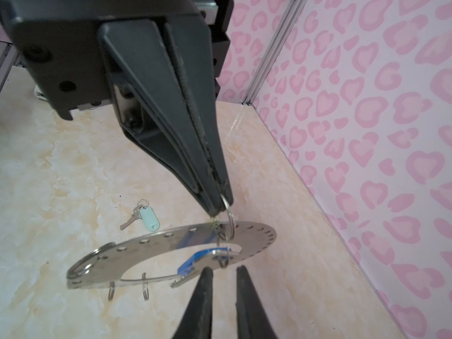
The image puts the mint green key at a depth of 35.2 cm.
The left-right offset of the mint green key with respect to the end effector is 13.7 cm to the left.
